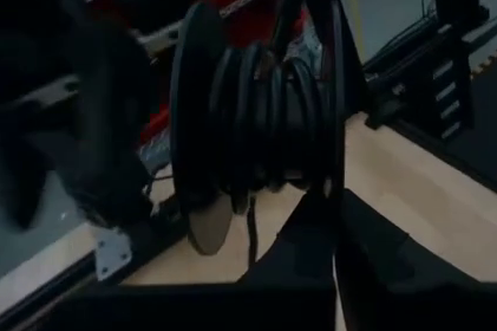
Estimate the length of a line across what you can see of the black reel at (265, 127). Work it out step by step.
Real span ≈ 4.2 cm
Opposite edges: (171, 127), (344, 127)
Span in pixels = 344 - 171 = 173 px
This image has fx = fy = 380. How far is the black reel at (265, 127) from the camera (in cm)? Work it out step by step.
Distance from the camera = focal length * real span / span in pixels = 380 * 4.2 / 173 = 9.2 cm
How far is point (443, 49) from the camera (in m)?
0.62
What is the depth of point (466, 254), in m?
0.38
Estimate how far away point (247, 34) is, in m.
1.92
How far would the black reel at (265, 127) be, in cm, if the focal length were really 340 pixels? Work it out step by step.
Distance from the camera = focal length * real span / span in pixels = 340 * 4.2 / 173 = 8.3 cm
